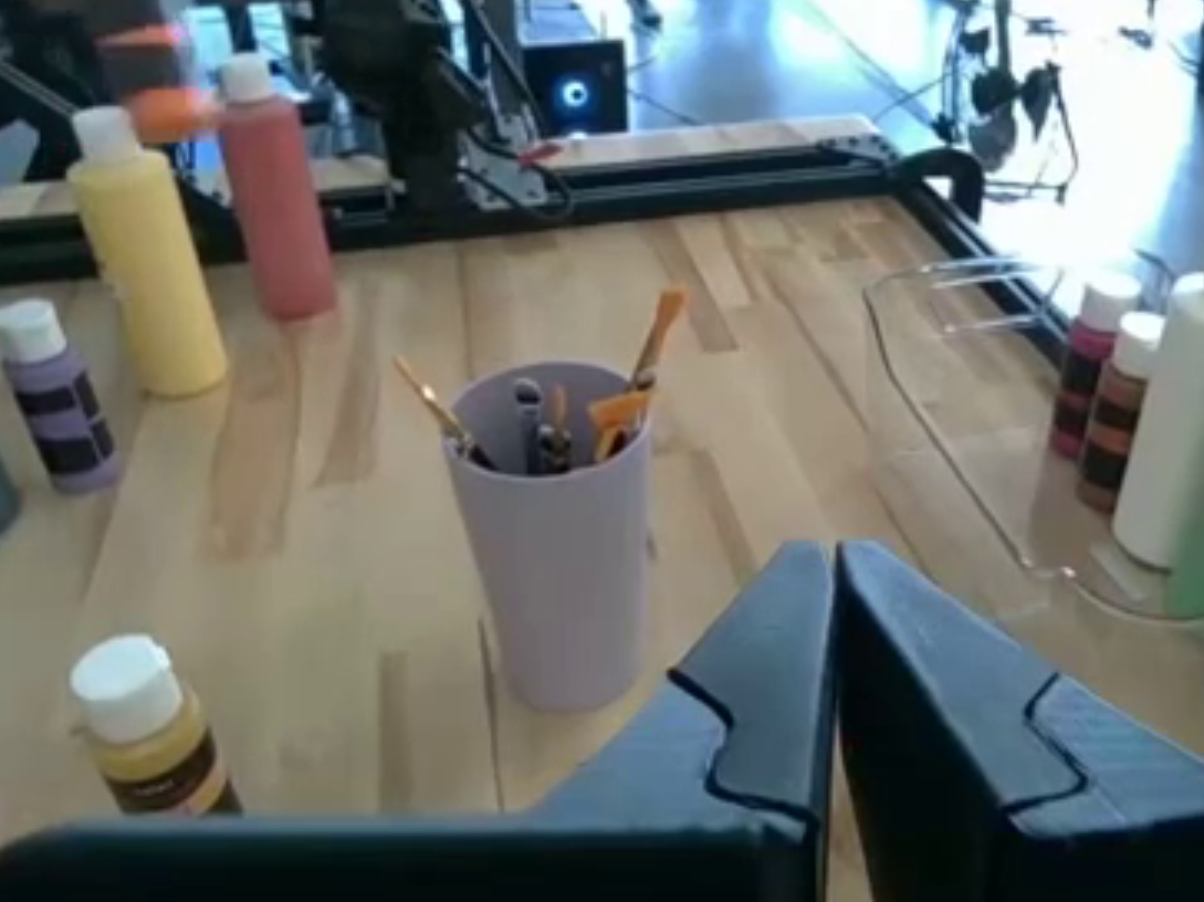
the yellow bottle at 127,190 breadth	1.9in
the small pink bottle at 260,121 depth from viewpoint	25.1in
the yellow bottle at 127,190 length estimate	6.5in
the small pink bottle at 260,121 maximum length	6.5in
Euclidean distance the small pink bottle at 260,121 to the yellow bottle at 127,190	4.1in
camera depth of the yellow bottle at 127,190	22.0in
